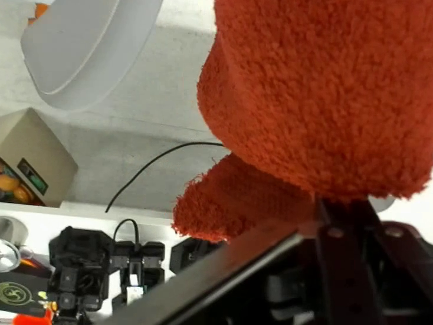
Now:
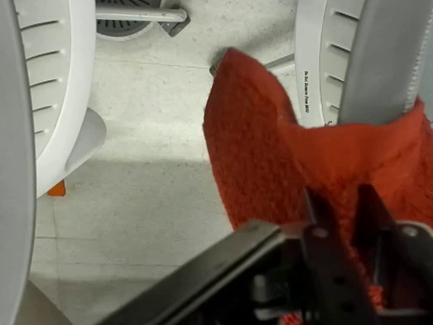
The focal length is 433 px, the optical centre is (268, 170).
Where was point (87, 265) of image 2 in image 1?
[97, 115]
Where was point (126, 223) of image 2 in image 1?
[136, 81]
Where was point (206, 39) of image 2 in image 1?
out of view
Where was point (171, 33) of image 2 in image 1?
out of view
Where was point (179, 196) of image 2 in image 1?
[185, 62]
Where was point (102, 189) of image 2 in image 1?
hidden
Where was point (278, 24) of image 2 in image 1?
out of view
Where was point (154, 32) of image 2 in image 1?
out of view
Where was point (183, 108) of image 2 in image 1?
out of view
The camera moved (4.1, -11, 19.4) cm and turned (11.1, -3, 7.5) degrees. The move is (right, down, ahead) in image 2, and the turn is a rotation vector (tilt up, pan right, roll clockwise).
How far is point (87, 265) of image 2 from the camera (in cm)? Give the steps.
In image 1: (97, 115)
Lens distortion: small
With the camera's turn undone = (97, 115) rotated by (-11.1, 3, -7.5) degrees = (123, 220)
Shift in y = 220 - 265 = -45 px
Pixels from centre = 220 - 170 = 50 px
Depth = (focal length · move down - pixels from centre · move ahead) / shift = (433 · (-11) - 50 · 19.4) / (-45) = (-4763 - 970) / (-45) = -5733 / (-45) = 127.4 cm
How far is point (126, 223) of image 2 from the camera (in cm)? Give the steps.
In image 1: (136, 81)
Lens distortion: small
With the camera's turn undone = (136, 81) rotated by (-11.1, 3, -7.5) degrees = (158, 182)
Shift in y = 182 - 223 = -41 px
Pixels from centre = 182 - 170 = 12 px
Depth = (focal length · move down - pixels from centre · move ahead) / shift = (433 · (-11) - 12 · 19.4) / (-41) = (-4763 - 232.8) / (-41) = -4995.8 / (-41) = 121.8 cm
